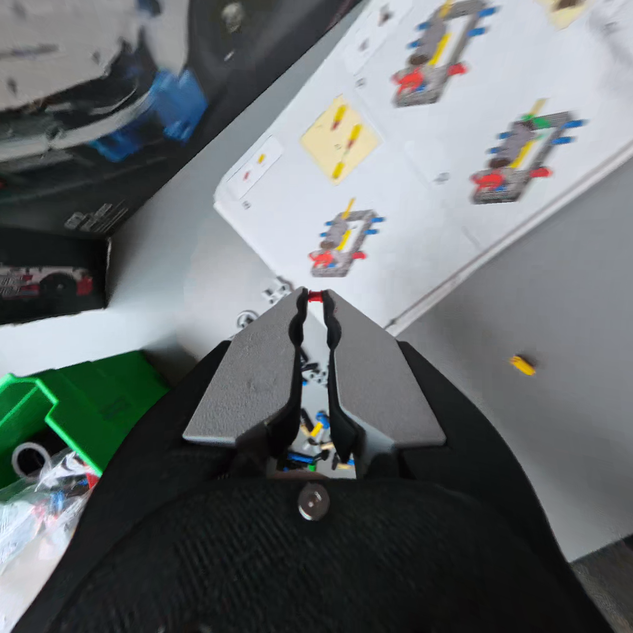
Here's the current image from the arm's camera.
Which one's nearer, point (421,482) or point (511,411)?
point (421,482)
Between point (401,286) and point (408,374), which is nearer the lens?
point (408,374)
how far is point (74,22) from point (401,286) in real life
roughly 23 cm
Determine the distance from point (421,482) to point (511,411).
roughly 24 cm
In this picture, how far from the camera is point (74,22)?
roughly 11 cm
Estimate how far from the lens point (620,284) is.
roughly 20 cm
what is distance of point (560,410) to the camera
roughly 22 cm
